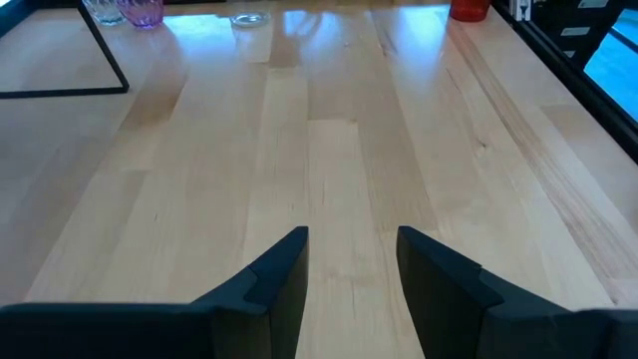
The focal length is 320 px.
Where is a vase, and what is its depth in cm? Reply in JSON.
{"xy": [141, 18], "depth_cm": 45.0}
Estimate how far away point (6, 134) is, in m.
0.316
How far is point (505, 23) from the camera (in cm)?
44.7
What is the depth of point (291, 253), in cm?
8.1
